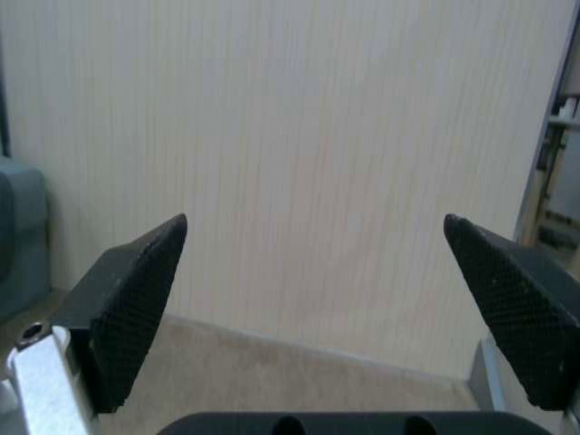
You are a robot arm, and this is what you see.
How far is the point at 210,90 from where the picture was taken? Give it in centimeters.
67.2 centimeters.
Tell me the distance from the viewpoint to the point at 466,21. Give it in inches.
22.5 inches.
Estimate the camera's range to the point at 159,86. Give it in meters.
0.685 meters.
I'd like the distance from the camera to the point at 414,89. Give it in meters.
0.615 meters.
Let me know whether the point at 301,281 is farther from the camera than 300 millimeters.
Yes.
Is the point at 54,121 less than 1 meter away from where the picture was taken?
Yes.
